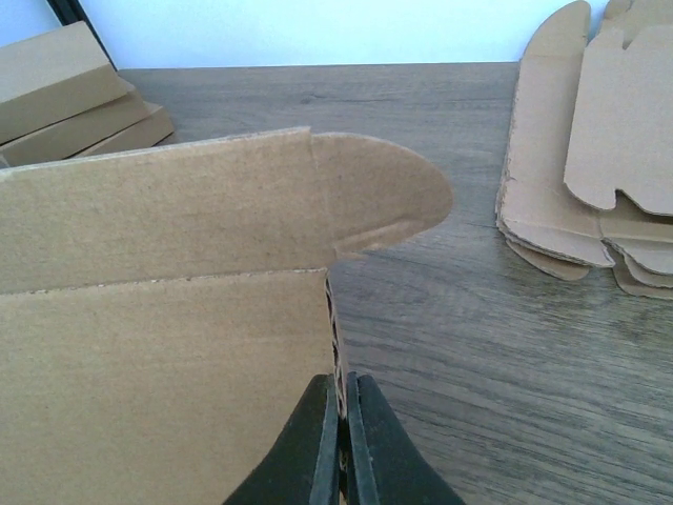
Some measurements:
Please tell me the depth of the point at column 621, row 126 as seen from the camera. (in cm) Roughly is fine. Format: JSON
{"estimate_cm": 28}
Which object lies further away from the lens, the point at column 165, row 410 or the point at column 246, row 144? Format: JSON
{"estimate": "point at column 165, row 410"}
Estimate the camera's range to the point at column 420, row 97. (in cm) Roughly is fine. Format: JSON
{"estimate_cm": 42}
